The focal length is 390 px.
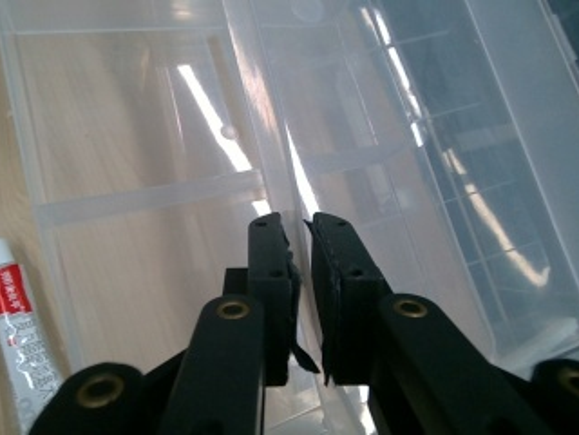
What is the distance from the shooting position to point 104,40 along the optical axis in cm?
29.2

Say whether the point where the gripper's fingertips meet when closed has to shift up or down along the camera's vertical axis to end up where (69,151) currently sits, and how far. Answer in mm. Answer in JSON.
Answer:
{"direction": "up", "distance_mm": 53}

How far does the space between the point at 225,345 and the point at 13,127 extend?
273 millimetres

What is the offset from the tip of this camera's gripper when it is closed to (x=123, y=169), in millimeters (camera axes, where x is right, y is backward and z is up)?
(-120, -162, 41)

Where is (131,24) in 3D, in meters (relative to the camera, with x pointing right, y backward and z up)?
(-0.126, -0.304, 0.154)

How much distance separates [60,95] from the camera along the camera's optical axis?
269mm

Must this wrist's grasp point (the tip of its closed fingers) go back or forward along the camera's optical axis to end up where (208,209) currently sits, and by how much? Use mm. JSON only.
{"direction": "forward", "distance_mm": 179}

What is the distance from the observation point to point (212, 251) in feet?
0.94

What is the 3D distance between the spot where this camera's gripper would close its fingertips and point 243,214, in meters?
0.19

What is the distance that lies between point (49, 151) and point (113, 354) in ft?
0.47

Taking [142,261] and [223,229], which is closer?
[142,261]

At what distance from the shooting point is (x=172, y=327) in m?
0.26

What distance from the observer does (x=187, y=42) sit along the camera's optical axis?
0.32m

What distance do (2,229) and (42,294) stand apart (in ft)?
0.16

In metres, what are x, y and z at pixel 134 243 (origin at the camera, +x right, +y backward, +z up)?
(-0.107, -0.266, -0.018)

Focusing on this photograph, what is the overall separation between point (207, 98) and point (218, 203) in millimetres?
86

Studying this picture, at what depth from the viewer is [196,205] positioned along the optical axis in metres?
0.29

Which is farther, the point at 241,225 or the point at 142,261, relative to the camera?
the point at 241,225

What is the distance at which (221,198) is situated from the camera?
296mm

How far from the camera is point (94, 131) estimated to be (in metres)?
0.27

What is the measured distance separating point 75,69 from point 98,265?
0.15m

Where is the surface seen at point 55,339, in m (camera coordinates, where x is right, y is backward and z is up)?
(-0.146, -0.234, -0.076)

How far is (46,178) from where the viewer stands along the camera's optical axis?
25.3 centimetres

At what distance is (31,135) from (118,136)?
56mm
